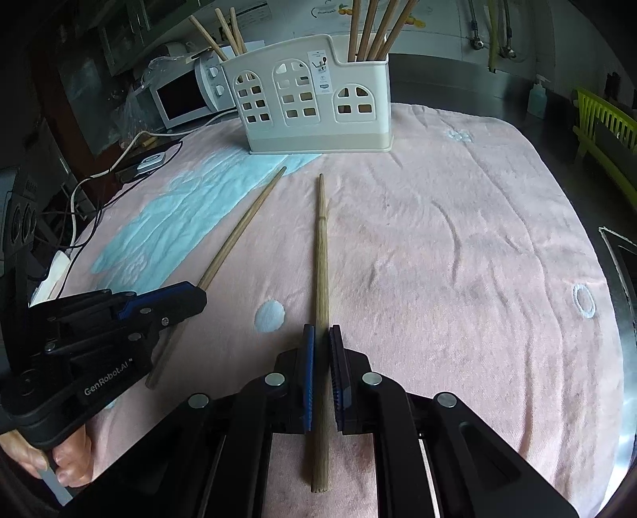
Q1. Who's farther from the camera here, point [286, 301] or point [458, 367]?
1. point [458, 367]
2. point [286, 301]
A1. 2

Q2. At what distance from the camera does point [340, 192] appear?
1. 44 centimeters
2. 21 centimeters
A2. 2

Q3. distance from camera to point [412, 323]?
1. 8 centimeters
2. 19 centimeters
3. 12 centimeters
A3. 3

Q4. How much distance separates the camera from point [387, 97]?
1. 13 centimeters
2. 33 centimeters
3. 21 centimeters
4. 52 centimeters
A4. 3

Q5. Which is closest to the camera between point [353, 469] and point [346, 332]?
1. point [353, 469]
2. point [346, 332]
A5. 1

